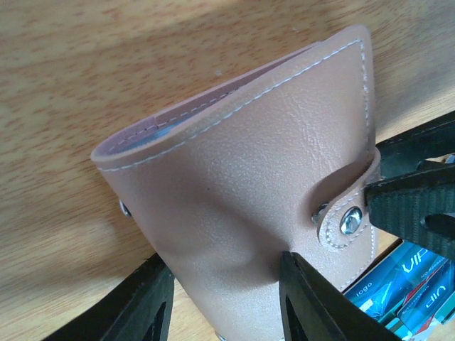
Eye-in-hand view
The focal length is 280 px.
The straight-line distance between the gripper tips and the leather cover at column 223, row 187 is 1.5 in.
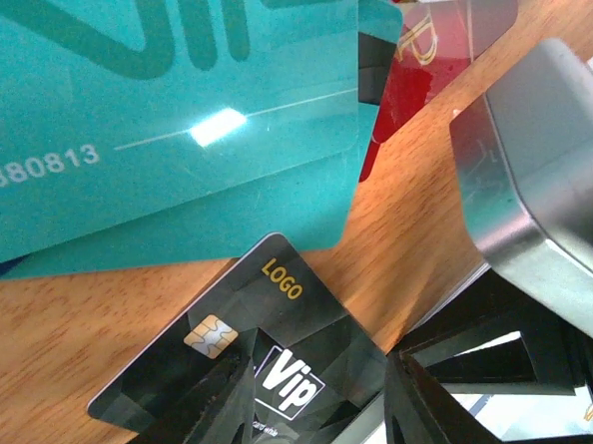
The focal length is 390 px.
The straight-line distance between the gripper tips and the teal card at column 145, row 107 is 2.8 in.
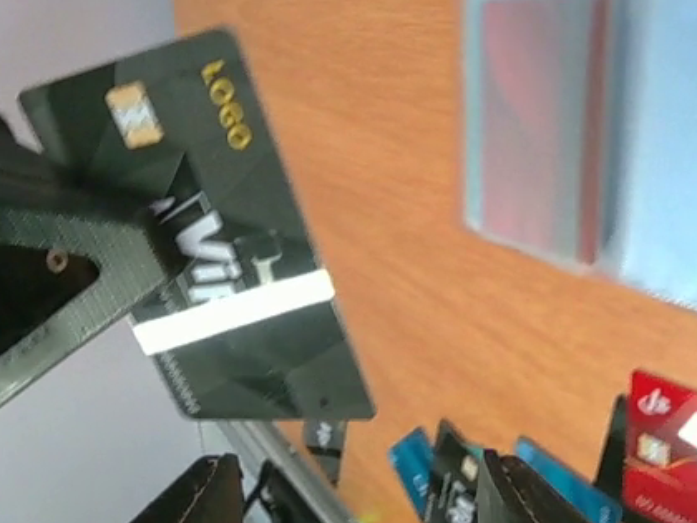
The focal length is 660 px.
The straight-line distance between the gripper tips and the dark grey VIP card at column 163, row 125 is 3.0 in.
